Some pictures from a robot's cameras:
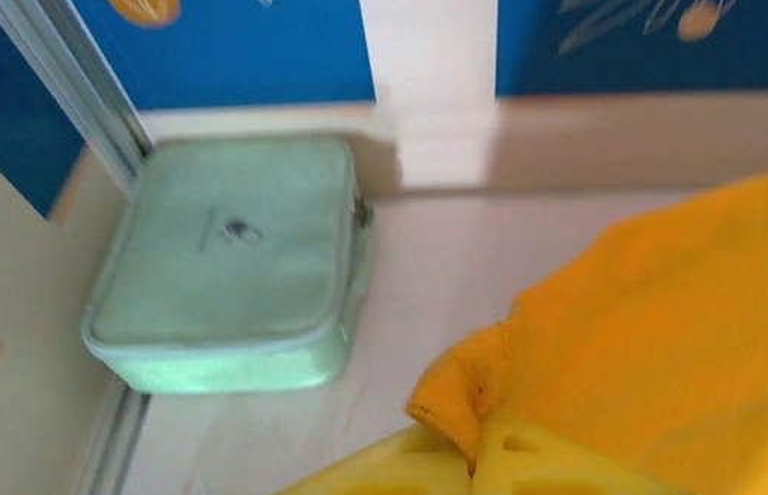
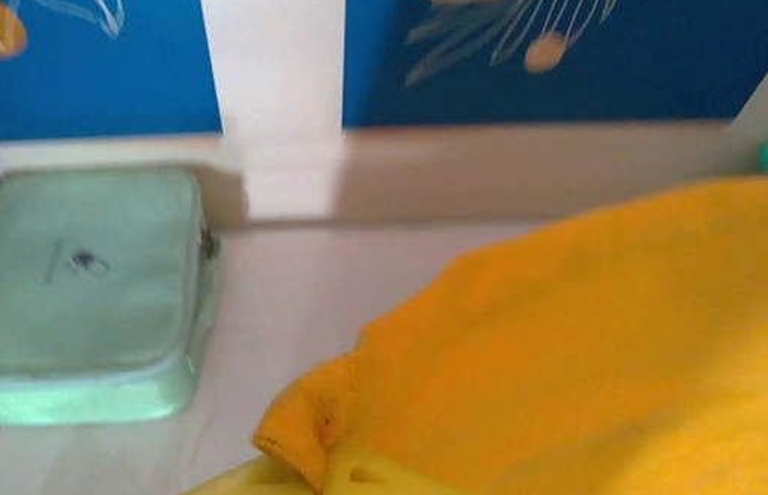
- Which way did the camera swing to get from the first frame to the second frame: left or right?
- Right
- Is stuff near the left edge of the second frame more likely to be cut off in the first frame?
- No
